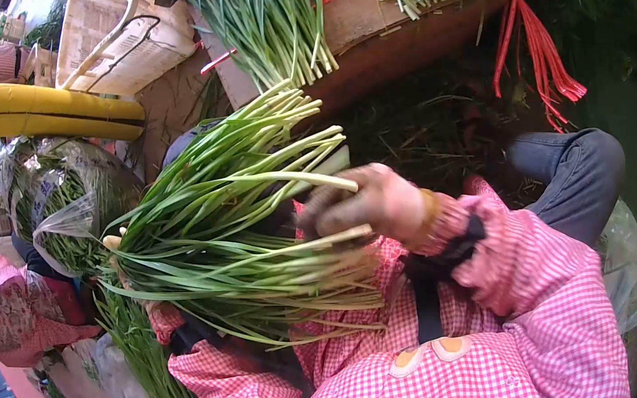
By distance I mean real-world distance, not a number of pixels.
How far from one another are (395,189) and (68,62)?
3.632 feet

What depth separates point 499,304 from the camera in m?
0.23

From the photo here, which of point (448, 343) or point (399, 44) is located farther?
point (399, 44)

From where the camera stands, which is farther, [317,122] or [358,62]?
[317,122]

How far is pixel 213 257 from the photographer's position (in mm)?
272

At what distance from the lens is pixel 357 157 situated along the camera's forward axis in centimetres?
64.4

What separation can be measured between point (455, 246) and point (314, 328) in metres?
0.21

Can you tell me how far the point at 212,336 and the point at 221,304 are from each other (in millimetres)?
52

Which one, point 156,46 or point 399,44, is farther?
point 156,46

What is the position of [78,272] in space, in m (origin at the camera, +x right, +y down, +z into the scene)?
(-0.573, 0.192, 0.462)

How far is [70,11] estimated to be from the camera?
53.6cm

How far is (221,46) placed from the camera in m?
0.43

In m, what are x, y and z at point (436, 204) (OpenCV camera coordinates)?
(0.109, 0.006, 0.237)

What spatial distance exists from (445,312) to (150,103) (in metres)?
1.10

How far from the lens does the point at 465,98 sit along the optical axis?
1.867 feet

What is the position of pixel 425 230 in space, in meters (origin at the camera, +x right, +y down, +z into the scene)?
(0.098, 0.029, 0.237)

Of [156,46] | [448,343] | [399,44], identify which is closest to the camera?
[448,343]

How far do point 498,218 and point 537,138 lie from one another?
1.001ft

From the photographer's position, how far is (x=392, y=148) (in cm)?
59.4

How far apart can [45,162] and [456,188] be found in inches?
40.91

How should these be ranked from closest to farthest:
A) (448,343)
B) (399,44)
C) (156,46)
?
(448,343)
(399,44)
(156,46)

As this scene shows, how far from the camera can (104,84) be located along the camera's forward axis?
2.274ft

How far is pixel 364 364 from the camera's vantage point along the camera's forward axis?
0.23m
